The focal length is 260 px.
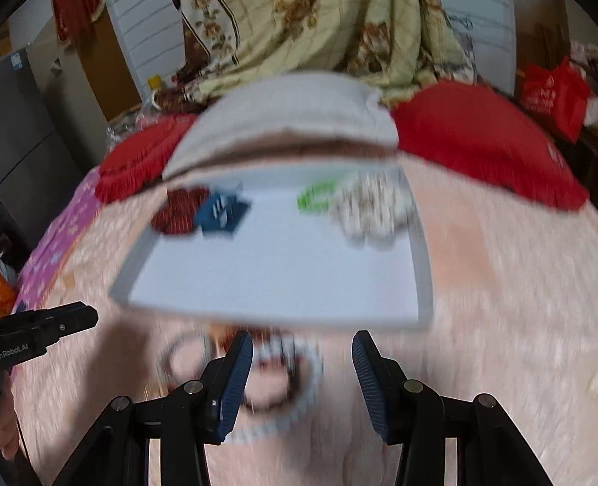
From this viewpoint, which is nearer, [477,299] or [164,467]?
[164,467]

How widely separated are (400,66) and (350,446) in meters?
0.98

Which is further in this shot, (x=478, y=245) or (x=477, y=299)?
(x=478, y=245)

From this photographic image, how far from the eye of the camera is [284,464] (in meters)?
0.13

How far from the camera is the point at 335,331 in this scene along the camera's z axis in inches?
7.46

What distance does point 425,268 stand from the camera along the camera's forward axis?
0.667 ft

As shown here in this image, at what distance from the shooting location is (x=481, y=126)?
0.978 ft

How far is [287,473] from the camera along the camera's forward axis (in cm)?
12.6

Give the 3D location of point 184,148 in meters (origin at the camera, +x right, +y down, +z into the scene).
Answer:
(-0.217, -0.186, 0.435)

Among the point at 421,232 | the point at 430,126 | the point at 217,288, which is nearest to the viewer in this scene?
the point at 421,232

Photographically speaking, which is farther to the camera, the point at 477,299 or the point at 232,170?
the point at 232,170

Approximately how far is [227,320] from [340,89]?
1.274 feet

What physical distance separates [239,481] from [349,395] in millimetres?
109

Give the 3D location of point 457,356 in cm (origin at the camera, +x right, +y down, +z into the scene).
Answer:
(12.6, 8.6, 16.1)

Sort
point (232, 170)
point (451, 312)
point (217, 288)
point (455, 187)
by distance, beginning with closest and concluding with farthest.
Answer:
point (451, 312), point (217, 288), point (455, 187), point (232, 170)

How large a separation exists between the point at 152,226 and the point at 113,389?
0.733 ft

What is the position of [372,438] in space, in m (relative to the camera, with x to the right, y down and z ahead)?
(0.052, 0.134, 0.135)

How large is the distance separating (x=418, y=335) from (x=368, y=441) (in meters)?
0.09

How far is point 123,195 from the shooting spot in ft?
1.50

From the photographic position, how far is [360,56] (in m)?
0.68

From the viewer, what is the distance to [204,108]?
78.7 cm

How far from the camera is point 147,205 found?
412 mm

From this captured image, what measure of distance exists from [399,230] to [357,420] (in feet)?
0.62
